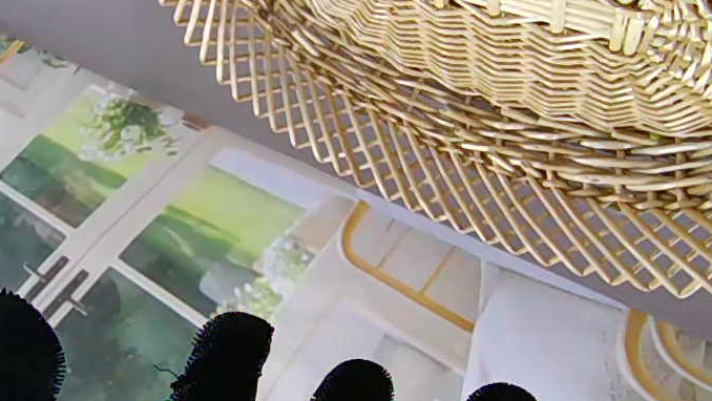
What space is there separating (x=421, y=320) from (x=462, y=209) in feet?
0.737

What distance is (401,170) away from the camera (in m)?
0.365

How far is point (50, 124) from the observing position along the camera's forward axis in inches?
30.10

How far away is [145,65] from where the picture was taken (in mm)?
669

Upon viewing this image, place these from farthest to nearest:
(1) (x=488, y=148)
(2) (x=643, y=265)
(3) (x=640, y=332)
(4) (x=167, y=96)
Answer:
(4) (x=167, y=96), (3) (x=640, y=332), (1) (x=488, y=148), (2) (x=643, y=265)

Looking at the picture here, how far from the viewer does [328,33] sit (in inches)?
13.91

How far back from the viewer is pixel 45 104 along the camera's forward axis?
787 mm

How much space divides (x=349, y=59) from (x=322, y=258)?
0.273 m

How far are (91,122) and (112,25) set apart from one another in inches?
7.71

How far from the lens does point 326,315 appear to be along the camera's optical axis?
55.8 cm

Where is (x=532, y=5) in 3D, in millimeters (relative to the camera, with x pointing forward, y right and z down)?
(266, 72, -82)

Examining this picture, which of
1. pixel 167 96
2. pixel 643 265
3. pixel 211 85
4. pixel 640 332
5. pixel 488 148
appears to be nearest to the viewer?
pixel 643 265

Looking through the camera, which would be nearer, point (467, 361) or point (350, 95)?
point (350, 95)

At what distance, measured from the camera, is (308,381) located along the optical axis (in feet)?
1.728

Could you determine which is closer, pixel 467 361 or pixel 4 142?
pixel 467 361

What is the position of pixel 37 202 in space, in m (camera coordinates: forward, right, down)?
(0.690, -0.413, 0.000)

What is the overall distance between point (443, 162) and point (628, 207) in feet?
0.325

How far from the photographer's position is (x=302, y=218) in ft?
2.039

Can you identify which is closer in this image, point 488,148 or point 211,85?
point 488,148

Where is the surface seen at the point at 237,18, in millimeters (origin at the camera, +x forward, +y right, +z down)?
(335, -70, -105)

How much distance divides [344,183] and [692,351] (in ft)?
1.125

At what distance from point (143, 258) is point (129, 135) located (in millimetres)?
198

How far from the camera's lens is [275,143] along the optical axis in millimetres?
668
